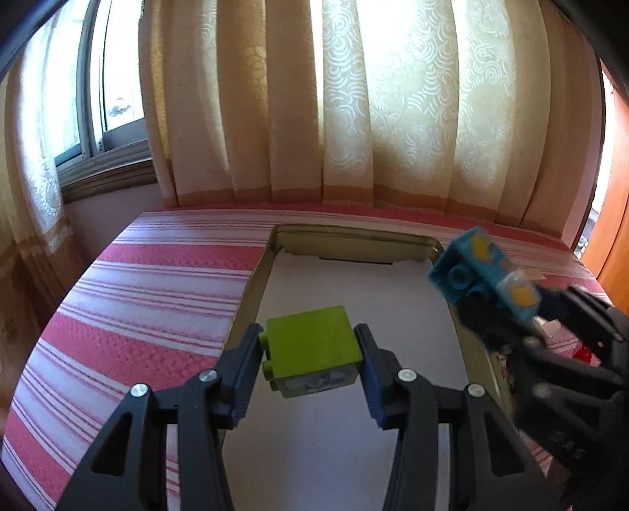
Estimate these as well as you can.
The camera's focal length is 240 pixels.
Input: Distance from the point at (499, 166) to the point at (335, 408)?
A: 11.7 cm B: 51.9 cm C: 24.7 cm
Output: B
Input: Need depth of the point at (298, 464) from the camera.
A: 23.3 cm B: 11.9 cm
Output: B
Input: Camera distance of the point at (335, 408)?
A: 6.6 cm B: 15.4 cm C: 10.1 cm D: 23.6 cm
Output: B
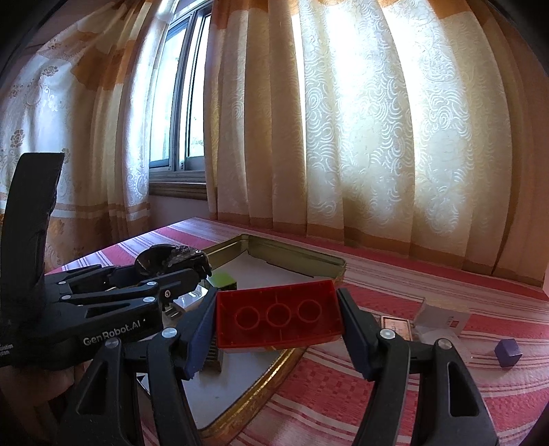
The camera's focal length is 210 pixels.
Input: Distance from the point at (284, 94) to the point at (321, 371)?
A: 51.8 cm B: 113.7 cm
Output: A
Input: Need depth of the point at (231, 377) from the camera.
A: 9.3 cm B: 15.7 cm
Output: B
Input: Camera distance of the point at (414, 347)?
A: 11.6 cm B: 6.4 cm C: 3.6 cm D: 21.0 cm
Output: B
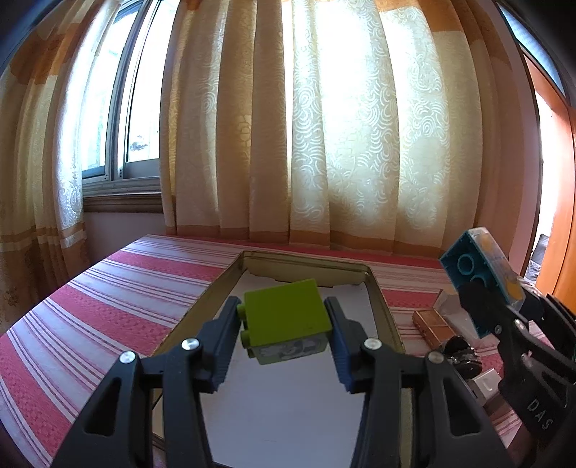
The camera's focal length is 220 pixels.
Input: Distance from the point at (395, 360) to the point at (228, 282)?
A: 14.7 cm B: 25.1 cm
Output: B
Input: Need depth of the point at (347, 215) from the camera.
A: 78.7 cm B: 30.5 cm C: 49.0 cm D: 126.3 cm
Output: C
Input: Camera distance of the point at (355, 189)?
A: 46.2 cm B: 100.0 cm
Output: A
